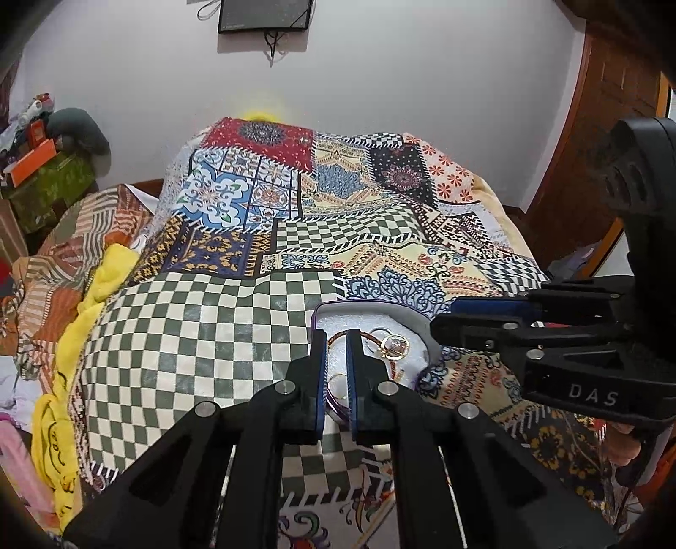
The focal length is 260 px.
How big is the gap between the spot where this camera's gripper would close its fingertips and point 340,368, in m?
0.05

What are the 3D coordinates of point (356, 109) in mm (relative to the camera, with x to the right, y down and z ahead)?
(91, -829, 1136)

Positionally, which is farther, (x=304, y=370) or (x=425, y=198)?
(x=425, y=198)

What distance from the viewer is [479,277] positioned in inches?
10.01

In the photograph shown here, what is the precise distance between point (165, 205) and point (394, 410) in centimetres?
46.1

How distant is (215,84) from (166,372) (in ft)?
4.22

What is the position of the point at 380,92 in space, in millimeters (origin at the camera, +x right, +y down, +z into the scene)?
(210, -913, 1076)

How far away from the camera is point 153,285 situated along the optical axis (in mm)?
195

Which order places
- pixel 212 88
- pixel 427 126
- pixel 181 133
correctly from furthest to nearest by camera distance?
pixel 427 126, pixel 181 133, pixel 212 88

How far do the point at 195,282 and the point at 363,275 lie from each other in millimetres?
158

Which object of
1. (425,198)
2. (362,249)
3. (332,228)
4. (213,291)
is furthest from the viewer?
(425,198)

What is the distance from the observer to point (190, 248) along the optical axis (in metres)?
0.28

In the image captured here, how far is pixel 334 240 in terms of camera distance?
0.33 metres

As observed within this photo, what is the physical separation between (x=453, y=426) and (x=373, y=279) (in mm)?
190

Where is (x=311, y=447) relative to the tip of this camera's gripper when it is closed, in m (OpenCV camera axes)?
(-0.019, 0.086, 0.018)

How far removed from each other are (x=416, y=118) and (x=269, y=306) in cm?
141.6

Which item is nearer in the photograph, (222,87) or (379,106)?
(222,87)

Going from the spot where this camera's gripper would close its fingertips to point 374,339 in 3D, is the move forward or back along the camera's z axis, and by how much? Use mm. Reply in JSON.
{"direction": "forward", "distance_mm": 58}

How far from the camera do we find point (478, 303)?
5.45 inches

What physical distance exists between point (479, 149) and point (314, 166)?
1.43 m

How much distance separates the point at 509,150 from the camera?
1409mm

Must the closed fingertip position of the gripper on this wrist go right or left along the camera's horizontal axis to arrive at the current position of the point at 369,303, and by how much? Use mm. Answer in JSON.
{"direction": "right", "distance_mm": 24}

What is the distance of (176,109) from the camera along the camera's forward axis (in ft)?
2.95

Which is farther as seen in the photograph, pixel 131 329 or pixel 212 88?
pixel 212 88

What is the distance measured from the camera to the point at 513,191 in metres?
1.70

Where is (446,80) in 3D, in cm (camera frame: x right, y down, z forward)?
(58.8, -104.6, 103.8)

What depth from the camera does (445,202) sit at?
1.810ft
